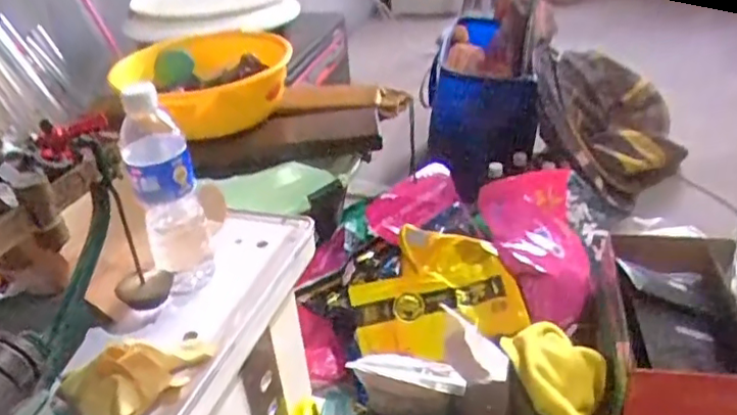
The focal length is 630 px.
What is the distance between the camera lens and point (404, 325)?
1.046 meters

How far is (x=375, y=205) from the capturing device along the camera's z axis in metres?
1.146

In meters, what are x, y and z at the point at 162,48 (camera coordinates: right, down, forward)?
(-0.360, -0.278, 1.102)

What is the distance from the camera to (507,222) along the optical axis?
1085 mm

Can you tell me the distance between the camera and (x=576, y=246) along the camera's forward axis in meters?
1.098

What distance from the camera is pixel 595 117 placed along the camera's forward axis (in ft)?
4.945

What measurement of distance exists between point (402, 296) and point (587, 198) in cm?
43.5

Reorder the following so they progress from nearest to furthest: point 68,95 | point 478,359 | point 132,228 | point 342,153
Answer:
point 132,228 → point 478,359 → point 342,153 → point 68,95

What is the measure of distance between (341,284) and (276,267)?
370 mm

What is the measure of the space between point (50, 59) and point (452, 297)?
897mm

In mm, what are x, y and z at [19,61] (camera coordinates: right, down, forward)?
(-628, -262, 1134)

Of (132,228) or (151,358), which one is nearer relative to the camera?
(151,358)

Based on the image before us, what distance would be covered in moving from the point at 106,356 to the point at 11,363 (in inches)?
3.01

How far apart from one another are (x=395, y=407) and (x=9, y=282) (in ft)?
1.739

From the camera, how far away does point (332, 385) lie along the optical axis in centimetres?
106.7

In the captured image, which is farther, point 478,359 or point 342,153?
point 342,153

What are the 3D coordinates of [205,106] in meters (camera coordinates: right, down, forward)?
(-0.251, -0.155, 0.969)

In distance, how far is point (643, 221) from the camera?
1.382 metres

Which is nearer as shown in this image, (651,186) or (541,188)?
(541,188)

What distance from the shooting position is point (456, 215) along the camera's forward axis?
1166mm

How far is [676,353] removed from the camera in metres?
0.857

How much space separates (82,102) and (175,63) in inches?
10.02

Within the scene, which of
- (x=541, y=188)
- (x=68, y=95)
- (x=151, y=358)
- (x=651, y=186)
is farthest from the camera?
(x=651, y=186)
